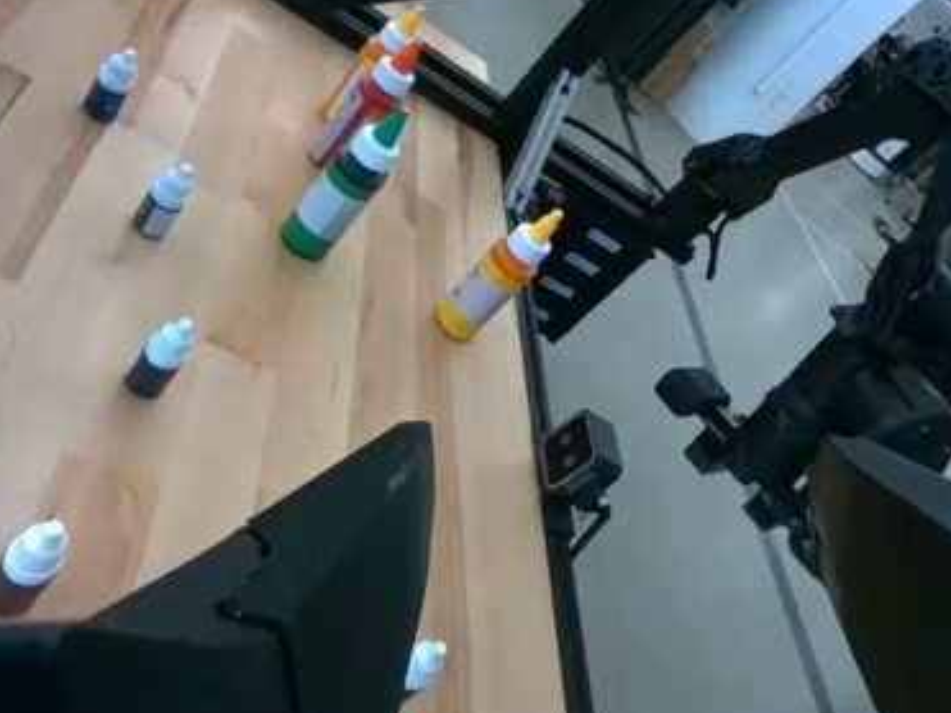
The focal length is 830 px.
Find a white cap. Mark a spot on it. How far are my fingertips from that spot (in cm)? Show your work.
Where the fingertips would meet: pixel (632, 464), depth: about 11.0 cm
White cap: pixel (39, 550), depth: about 27.9 cm
Ahead = object depth - fingertip depth = 27.9 - 11.0 = 16.9 cm
Right of the fingertips: about -18.5 cm
Down from the fingertips: about 5.9 cm
Total distance = sqrt(ahead^2 + right^2 + down^2) = sqrt(16.9^2 + (-18.5)^2 + 5.9^2) = 25.7 cm
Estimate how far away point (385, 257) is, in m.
0.56
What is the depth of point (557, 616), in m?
0.45
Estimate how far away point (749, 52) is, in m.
3.65
